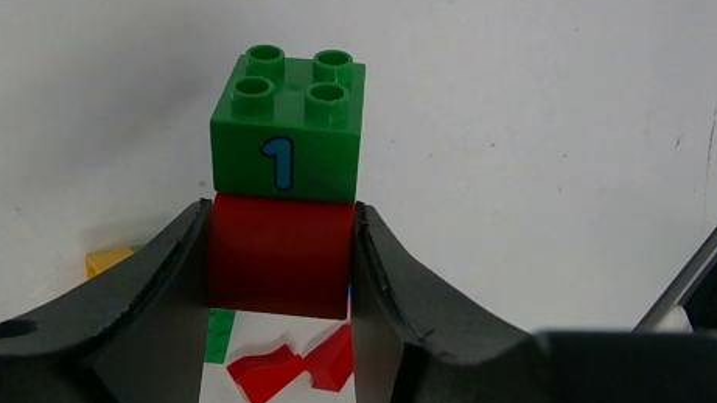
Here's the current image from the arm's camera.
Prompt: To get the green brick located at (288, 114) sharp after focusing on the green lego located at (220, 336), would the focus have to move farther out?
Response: no

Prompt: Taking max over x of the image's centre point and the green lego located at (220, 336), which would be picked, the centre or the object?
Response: the centre

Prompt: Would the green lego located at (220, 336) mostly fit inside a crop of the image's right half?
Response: no

